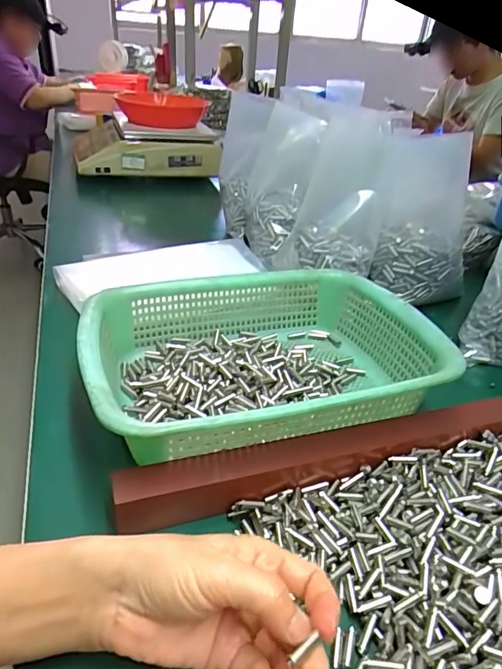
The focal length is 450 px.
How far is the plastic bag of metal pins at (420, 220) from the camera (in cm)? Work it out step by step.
Endpoints: (426, 135), (415, 305)
True size ≈ 22.0 cm
Size in pixels = √((426 - 415)² + (305 - 135)²) = 170 px
Depth = focal length × true size / size in pixels = 450 × 22.0 / 170 = 58.2 cm
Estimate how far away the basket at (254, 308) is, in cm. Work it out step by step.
Endpoints: (93, 413), (457, 347)
True size ≈ 33.7 cm
Size in pixels = √((457 - 93)² + (413 - 347)²) = 370 px
Depth = focal length × true size / size in pixels = 450 × 33.7 / 370 = 41.0 cm
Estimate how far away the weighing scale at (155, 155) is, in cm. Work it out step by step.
Endpoints: (73, 147), (222, 149)
True size ≈ 37.2 cm
Size in pixels = √((222 - 73)² + (149 - 147)²) = 149 px
Depth = focal length × true size / size in pixels = 450 × 37.2 / 149 = 112.3 cm
